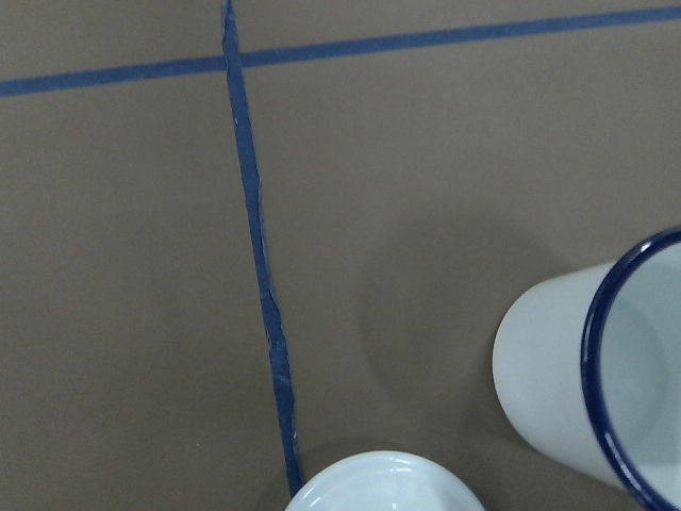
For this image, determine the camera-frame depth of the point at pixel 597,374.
around 6.4 inches
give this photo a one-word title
tabletop
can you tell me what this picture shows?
a white enamel mug with a dark blue rim and a rounded white object sit on a brownish-grey surface marked with crossing lines of blue tape.
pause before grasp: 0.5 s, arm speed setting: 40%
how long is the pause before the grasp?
0.5 s
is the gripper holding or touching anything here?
nothing that can be seen
